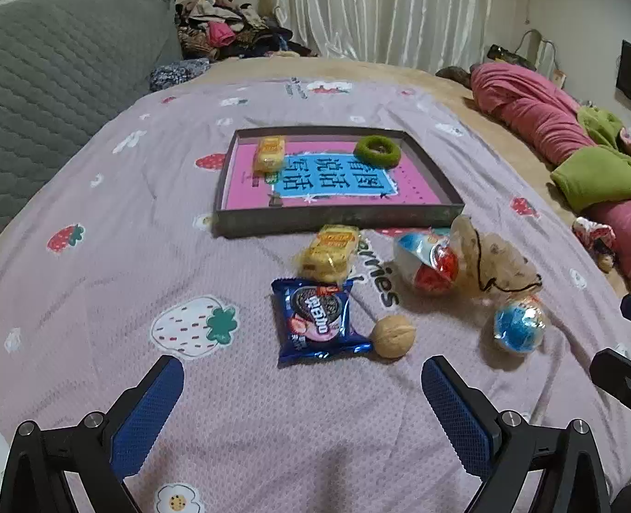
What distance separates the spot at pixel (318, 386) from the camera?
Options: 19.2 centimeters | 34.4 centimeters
19.2 centimeters

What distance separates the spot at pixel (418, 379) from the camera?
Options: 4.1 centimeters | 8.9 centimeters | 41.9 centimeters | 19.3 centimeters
19.3 centimeters

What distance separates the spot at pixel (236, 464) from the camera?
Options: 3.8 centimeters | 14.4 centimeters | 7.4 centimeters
14.4 centimeters

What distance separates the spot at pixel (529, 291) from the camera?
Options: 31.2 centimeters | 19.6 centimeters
19.6 centimeters

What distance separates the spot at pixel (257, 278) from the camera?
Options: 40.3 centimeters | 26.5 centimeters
26.5 centimeters

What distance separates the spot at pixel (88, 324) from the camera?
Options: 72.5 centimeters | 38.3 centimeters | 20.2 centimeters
20.2 centimeters

